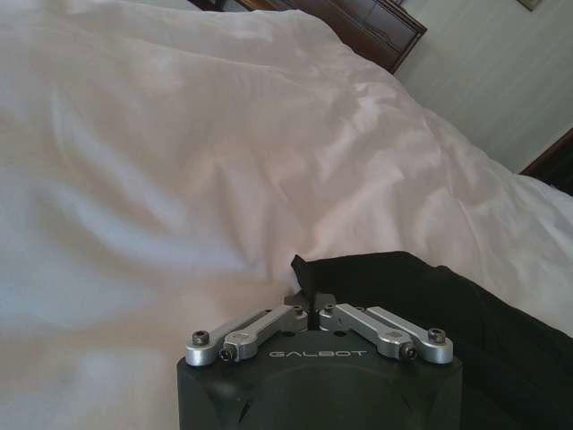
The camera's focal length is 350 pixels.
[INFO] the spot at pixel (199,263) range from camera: 191 mm.
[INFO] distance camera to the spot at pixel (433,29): 2854 mm.
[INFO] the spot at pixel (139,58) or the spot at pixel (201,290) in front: The spot at pixel (201,290).
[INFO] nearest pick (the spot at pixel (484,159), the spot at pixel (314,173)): The spot at pixel (314,173).
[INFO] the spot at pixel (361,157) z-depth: 445 mm.
